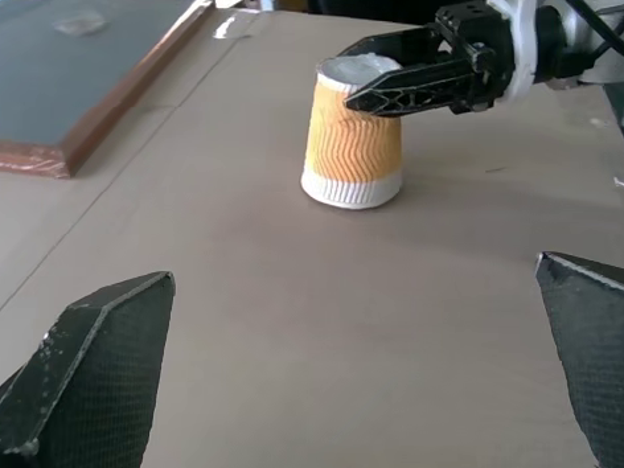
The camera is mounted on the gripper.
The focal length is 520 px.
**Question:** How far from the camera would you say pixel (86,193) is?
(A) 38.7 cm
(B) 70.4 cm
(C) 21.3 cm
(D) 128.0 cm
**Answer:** A

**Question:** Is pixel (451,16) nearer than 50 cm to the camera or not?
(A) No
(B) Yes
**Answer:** B

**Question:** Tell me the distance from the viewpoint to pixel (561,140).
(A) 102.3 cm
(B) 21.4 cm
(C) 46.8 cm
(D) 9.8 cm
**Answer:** C

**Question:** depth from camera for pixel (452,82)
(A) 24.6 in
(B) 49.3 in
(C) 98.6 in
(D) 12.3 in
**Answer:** D

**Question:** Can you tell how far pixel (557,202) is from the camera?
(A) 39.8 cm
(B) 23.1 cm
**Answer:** A

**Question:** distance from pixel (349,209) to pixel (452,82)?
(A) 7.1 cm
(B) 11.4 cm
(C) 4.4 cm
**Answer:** B

